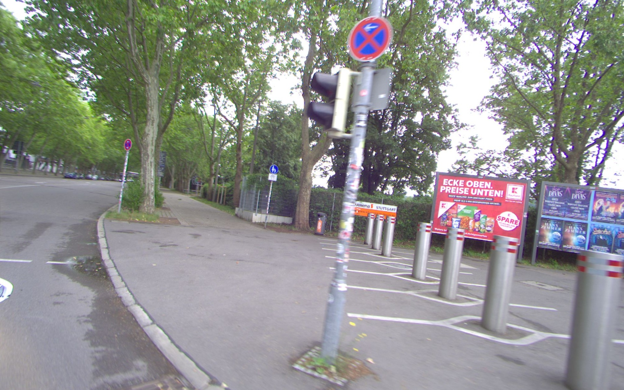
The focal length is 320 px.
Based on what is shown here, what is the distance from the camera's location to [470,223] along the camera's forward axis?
1431 centimetres

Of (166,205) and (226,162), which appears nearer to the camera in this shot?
(166,205)

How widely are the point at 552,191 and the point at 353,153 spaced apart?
14298 millimetres

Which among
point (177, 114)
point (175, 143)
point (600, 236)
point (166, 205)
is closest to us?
point (600, 236)

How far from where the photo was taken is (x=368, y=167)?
27.9 metres

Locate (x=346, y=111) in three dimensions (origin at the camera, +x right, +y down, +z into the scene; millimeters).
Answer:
(317, -849, 3054)

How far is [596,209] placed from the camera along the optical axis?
13199 mm

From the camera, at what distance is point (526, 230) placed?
48.4 feet

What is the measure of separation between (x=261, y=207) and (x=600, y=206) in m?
18.4

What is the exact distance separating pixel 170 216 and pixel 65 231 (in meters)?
6.94

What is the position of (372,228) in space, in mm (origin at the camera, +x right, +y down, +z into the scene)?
(2490, 994, 13485)

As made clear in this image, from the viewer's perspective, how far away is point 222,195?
1362 inches

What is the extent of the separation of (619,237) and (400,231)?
859 centimetres

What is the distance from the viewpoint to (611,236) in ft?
42.7

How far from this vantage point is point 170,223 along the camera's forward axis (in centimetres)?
1270

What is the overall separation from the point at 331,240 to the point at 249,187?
25.3 ft

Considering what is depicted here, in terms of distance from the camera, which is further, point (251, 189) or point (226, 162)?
point (226, 162)

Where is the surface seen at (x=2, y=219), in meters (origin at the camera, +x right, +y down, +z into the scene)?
(-8.54, 0.42, 8.82)

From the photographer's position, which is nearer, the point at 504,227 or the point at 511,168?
the point at 504,227

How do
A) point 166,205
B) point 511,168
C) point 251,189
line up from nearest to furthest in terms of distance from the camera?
point 251,189, point 166,205, point 511,168

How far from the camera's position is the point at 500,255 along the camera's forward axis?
1462 centimetres

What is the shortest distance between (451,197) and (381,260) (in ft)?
23.0

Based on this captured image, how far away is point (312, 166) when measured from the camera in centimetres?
1632
